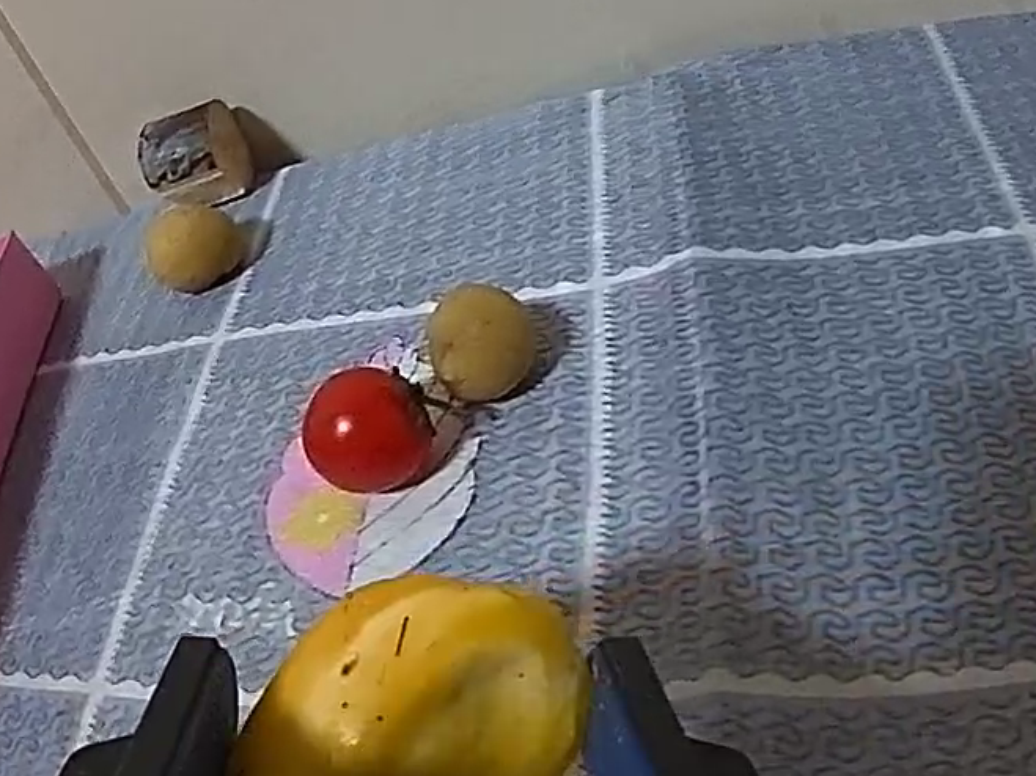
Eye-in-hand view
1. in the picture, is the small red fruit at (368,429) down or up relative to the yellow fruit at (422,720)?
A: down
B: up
B
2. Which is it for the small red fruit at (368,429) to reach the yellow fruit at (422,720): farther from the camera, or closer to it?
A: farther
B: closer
B
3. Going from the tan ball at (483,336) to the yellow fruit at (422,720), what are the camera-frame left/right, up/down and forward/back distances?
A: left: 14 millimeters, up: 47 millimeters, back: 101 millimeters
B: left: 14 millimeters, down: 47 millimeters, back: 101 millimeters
B
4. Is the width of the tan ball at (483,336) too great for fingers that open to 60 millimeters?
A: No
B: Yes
A
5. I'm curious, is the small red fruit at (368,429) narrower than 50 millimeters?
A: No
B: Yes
B
